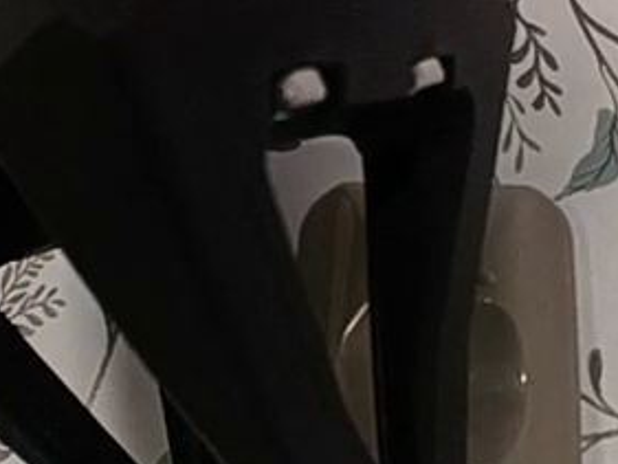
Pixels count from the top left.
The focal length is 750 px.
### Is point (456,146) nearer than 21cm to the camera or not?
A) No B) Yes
B

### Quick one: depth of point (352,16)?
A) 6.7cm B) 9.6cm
A

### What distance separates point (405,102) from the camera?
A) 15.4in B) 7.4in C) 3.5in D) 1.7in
C

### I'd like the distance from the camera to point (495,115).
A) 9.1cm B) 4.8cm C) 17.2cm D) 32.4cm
A

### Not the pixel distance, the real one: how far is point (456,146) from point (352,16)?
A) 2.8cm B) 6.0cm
A

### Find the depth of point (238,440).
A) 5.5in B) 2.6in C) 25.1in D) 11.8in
B

